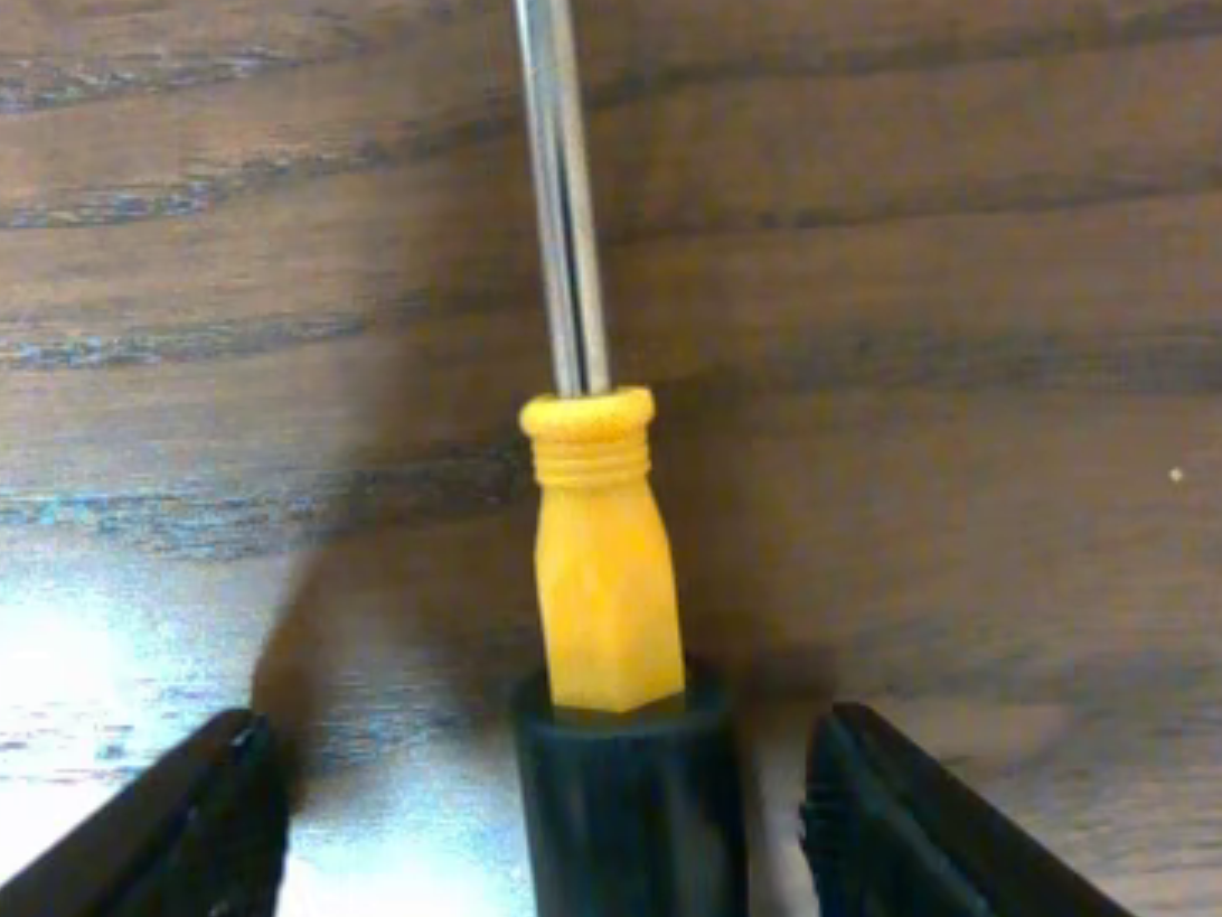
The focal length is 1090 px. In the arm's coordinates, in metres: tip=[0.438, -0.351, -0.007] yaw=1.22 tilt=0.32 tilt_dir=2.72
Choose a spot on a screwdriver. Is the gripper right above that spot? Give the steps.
Screwdriver: at (622, 710)
Spot straight below the gripper: (524, 798)
Error right in the image ~ 0.007 m
Error up in the image ~ 0.012 m
Image right, in the arm's axes = (cos(yaw), sin(yaw)) = (cos(1.22), sin(1.22)) = (0.344, 0.939)
Image up, in the arm's axes = (-sin(yaw), cos(yaw)) = (-0.939, 0.344)
Move = error right * image right + error up * image up = 0.007 * (0.344, 0.939) + 0.012 * (-0.939, 0.344) = (-0.009, 0.011) m
Goal = tip + move = (0.438, -0.351) + (-0.009, 0.011) = (0.429, -0.340) m
Distance to move = sqrt((-0.009)**2 + 0.011**2) = 0.014 m
Lined up (within 0.02 m)? 0.014 < 0.02, so yes
